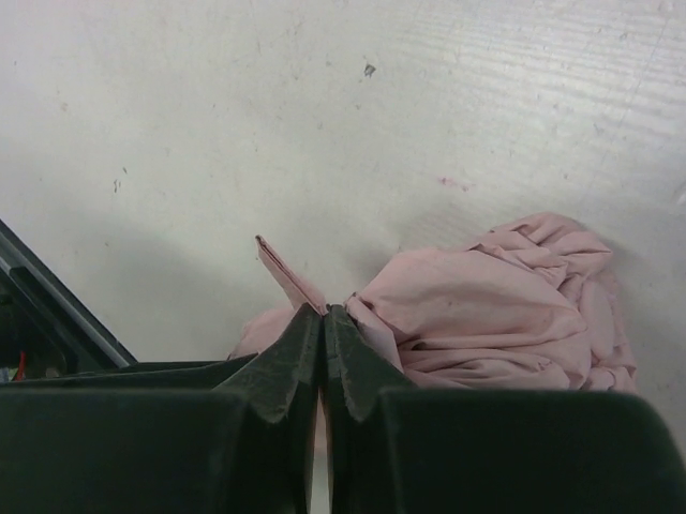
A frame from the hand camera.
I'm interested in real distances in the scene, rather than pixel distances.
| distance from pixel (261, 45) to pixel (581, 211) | 15.3 cm |
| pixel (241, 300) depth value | 24.3 cm |
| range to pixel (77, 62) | 30.6 cm |
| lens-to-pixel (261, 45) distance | 21.1 cm |
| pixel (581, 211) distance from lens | 14.5 cm |
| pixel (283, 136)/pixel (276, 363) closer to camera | pixel (276, 363) |
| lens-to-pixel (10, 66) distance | 36.9 cm |
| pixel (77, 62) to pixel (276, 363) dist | 31.0 cm |
